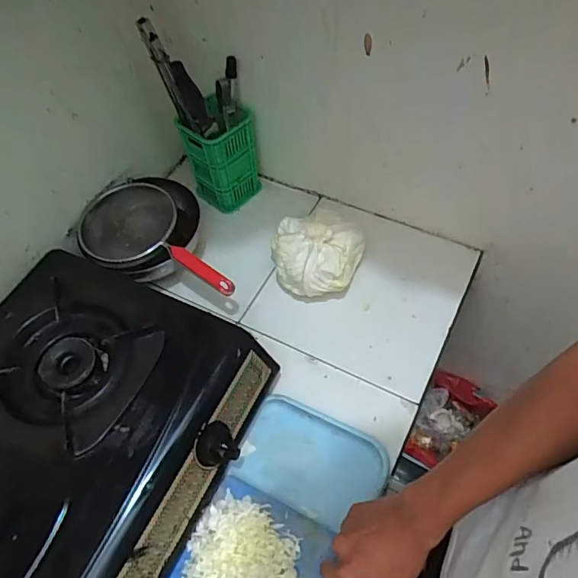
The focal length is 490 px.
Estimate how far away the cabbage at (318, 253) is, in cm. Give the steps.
Edges: (271, 252), (363, 252)
True size ≈ 14.9 cm
Size in the image = 363 − 271 = 92 px
Distance from the camera = focal length × true size / size in the image = 490 × 14.9 / 92 = 79.4 cm
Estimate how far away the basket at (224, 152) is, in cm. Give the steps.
Edges: (236, 106), (258, 192)
True size ≈ 16.0 cm
Size in the image = √((258 − 236)² + (192 − 106)²) = 89 px
Distance from the camera = focal length × true size / size in the image = 490 × 16.0 / 89 = 88.1 cm
